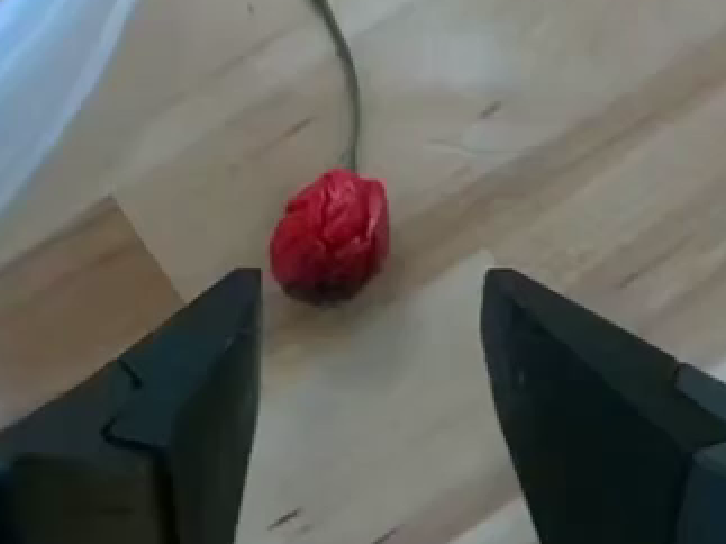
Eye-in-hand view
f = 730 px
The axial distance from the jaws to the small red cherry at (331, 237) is 11 mm.
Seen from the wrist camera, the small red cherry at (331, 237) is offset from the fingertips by 8 mm left.
